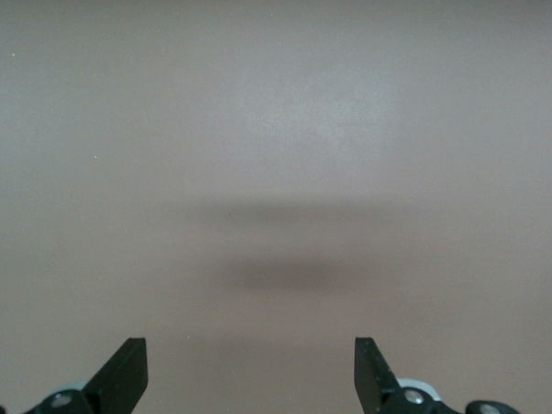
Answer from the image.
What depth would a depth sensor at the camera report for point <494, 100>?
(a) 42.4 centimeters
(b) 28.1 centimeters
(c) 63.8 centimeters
(a) 42.4 centimeters

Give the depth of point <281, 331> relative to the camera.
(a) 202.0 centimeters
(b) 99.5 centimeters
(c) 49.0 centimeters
(c) 49.0 centimeters

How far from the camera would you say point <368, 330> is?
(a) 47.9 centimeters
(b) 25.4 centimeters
(a) 47.9 centimeters

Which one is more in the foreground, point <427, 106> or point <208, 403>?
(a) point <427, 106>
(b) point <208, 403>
(a) point <427, 106>

